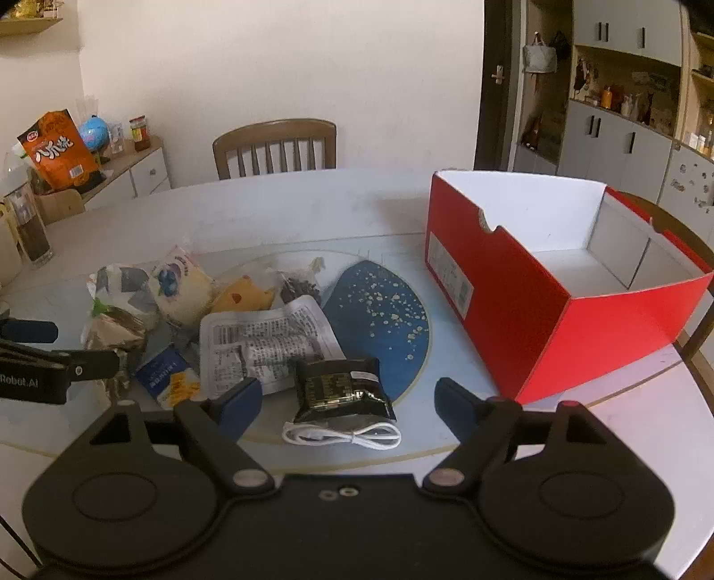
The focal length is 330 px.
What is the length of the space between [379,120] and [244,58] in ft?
1.880

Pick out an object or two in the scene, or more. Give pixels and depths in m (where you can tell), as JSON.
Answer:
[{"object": "white printed pouch", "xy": [267, 338], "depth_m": 0.239}, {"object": "coiled white cable", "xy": [343, 435]}, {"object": "open red box", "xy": [512, 304], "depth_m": 0.213}, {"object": "black packet", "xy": [343, 388], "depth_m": 0.214}, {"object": "wooden chair", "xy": [274, 147], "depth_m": 1.141}]

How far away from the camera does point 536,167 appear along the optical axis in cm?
235.2

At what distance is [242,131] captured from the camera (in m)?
1.010

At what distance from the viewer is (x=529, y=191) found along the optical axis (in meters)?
0.336

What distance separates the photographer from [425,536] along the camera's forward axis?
0.042 m

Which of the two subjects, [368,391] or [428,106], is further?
[428,106]

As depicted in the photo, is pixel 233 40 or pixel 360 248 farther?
pixel 233 40

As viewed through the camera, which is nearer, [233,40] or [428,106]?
[233,40]

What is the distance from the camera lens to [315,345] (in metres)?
0.257

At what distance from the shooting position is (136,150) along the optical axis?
3.234 feet

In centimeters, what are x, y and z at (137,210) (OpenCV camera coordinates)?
(-42.6, -18.9, 55.3)

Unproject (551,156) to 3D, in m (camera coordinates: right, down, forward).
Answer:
(1.631, -1.192, 2.125)

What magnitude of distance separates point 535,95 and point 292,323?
3180 millimetres

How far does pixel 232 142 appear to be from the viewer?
3.343 feet

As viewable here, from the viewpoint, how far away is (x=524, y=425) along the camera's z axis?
81mm

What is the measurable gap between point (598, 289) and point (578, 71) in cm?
250.4

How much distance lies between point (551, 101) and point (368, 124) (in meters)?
2.118
